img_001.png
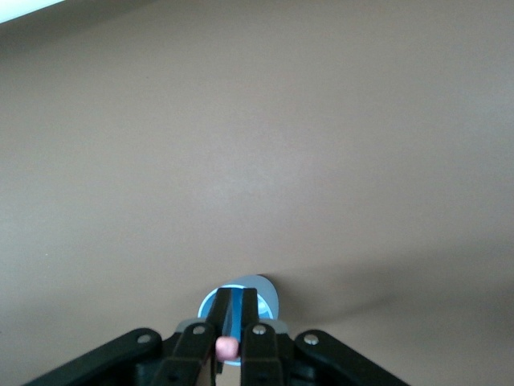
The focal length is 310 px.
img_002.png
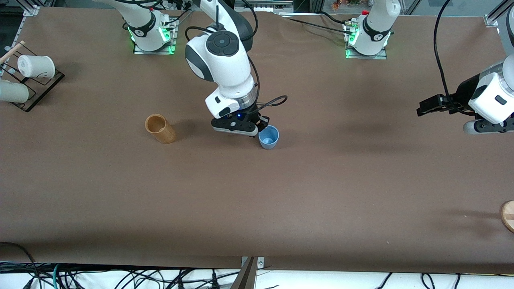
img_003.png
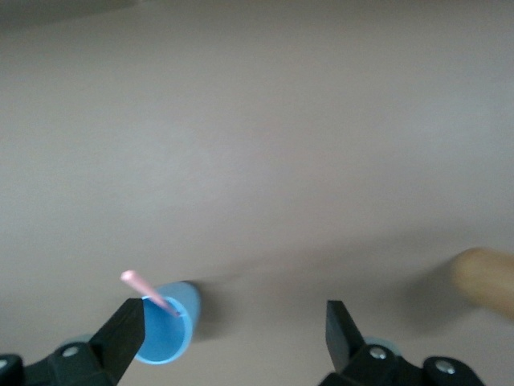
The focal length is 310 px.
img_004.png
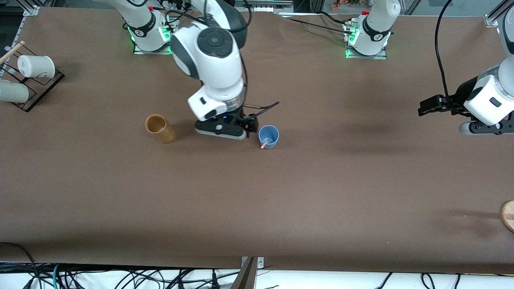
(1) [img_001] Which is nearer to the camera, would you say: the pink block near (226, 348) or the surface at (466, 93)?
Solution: The pink block near (226, 348) is the nearer one.
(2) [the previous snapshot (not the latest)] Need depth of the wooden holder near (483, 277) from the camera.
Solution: Somewhere near 382 millimetres.
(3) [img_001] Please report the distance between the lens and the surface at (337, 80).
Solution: Depth: 397 millimetres.
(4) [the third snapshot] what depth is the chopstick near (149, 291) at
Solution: It's roughly 320 millimetres from the lens.
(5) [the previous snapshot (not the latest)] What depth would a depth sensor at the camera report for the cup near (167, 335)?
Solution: Around 395 millimetres.
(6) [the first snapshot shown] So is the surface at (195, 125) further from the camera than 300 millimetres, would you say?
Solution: Yes.
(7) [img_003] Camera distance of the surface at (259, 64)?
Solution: I'd say 452 millimetres.
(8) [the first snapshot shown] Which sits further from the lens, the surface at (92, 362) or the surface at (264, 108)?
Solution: The surface at (264, 108), I'd say.
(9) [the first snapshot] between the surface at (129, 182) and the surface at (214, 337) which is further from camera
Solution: The surface at (129, 182) is deeper.
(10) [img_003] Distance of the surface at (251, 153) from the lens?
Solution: Estimated at 452 millimetres.
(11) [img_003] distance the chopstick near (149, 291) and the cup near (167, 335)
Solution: About 109 millimetres apart.
